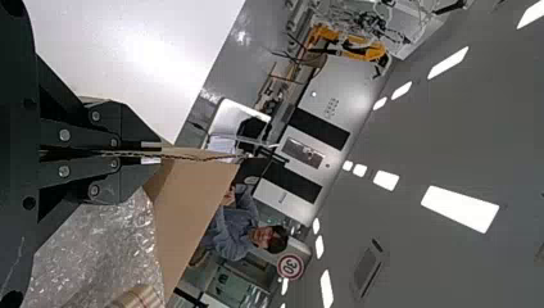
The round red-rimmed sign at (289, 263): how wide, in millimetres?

444 mm.

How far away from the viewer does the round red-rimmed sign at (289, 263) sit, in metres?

4.782 m.

